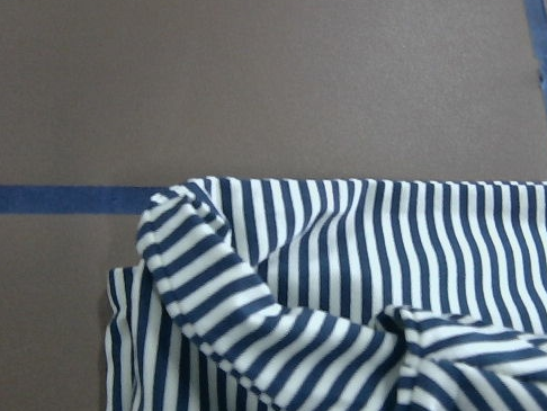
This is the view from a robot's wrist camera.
How far does the camera sit from point (485, 152), in cm?
=> It's about 19.5 centimeters away.
Is it point (330, 8) or point (340, 360) that's closer to the camera?
=> The closer one is point (340, 360).
Report the point-to-point distance between point (177, 351) and point (330, 8). Answer in cm.
=> That's roughly 14.3 centimeters.
What is the depth value of point (537, 400), in cm?
=> Approximately 13.0 centimeters.
